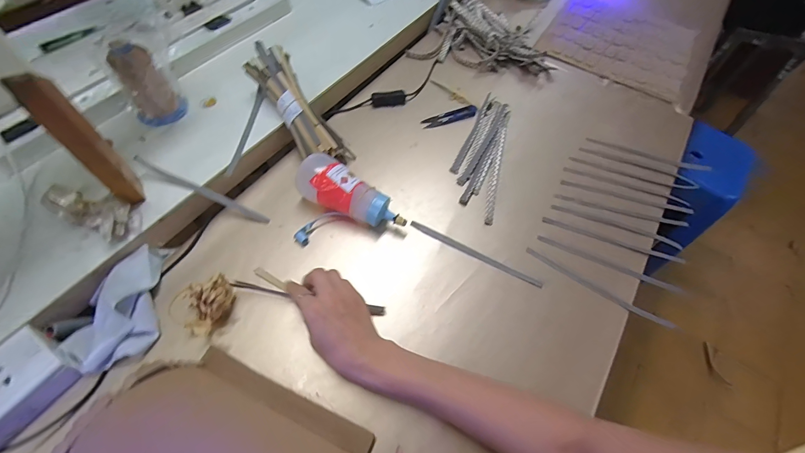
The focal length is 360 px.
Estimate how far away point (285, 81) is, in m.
0.523
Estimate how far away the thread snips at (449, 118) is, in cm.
61.2
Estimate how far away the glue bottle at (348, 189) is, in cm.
48.7
